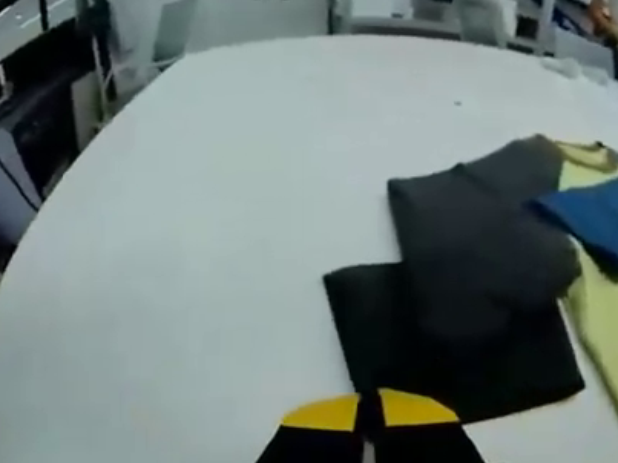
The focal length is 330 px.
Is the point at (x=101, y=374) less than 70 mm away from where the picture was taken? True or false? false
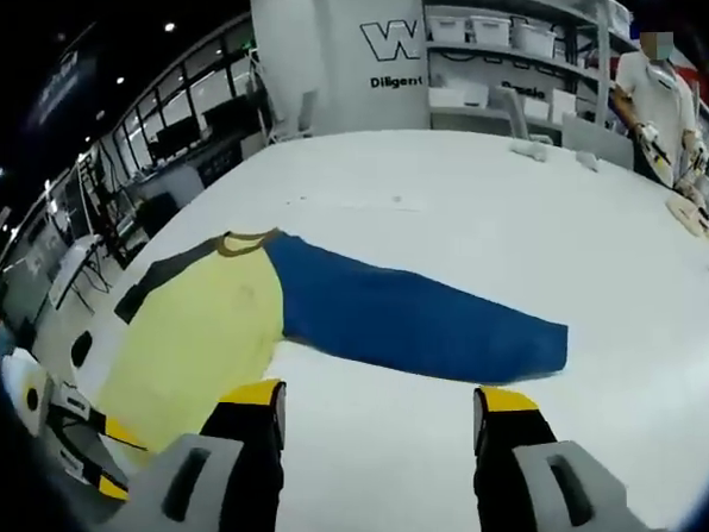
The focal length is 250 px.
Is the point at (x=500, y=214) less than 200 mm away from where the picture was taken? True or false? false
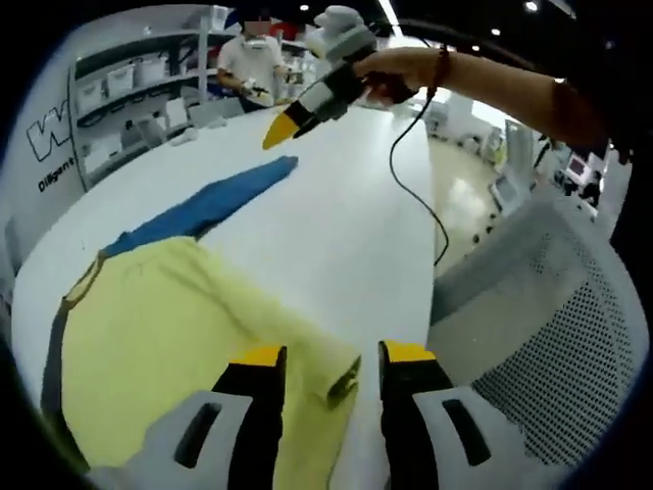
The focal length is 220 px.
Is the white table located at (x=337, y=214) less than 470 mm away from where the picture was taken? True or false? true
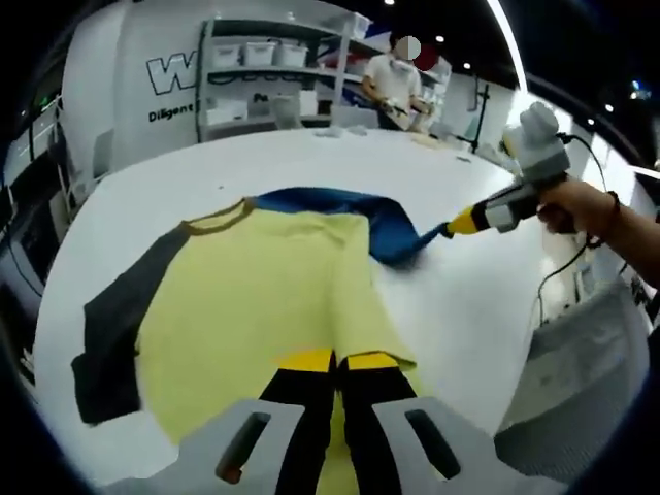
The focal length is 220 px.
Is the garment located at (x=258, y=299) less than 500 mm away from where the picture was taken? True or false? true
